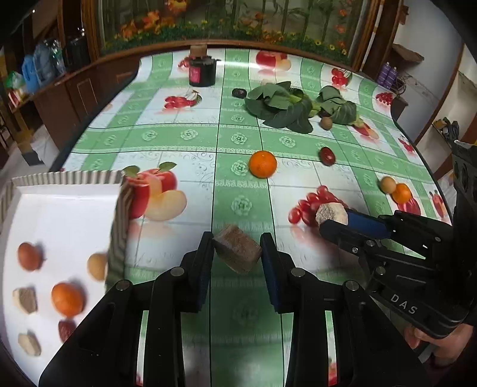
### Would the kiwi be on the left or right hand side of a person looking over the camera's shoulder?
right

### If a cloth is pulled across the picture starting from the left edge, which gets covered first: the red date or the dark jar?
the dark jar

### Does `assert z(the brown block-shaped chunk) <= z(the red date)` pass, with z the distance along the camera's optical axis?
yes

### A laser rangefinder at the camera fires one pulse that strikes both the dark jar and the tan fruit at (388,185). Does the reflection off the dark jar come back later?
yes

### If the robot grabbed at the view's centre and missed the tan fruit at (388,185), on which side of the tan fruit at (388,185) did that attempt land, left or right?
left

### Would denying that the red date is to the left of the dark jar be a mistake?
no

